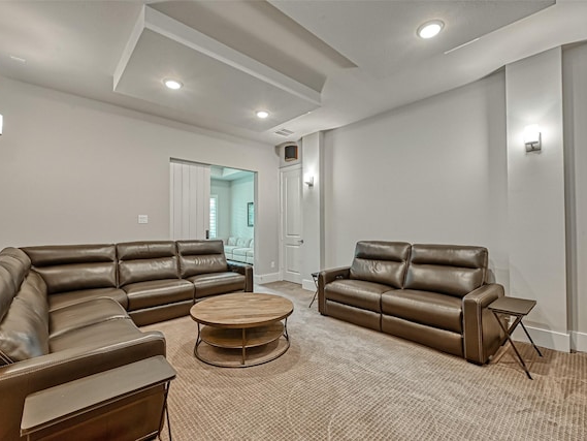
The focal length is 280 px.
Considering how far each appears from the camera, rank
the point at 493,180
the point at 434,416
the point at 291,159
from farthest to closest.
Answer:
1. the point at 291,159
2. the point at 493,180
3. the point at 434,416

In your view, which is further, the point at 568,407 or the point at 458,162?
the point at 458,162

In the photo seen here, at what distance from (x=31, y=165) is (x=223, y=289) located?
111 inches

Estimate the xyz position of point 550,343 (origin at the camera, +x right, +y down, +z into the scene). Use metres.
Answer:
(2.48, 1.19, 2.81)

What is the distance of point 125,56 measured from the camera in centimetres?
260

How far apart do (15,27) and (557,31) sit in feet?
15.5

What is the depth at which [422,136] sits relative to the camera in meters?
3.92

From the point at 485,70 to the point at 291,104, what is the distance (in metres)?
2.16

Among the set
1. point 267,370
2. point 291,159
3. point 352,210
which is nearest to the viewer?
point 267,370

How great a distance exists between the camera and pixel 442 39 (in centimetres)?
242

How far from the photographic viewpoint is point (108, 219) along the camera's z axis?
12.7 ft

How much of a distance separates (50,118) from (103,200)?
3.83ft

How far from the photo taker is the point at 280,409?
1828mm

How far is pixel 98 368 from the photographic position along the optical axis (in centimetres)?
136

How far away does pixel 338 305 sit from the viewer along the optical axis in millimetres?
3523

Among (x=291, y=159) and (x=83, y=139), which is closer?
(x=83, y=139)

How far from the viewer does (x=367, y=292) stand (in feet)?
10.7

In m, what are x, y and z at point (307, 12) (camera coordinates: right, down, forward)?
(0.10, -1.51, 2.05)

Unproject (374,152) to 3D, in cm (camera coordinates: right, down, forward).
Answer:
(128, -107, 447)

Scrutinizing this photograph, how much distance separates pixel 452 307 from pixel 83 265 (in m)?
3.99

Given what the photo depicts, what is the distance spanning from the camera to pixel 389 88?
3.47 metres

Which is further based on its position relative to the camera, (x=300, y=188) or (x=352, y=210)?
(x=300, y=188)

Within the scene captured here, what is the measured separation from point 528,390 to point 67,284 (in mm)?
4329
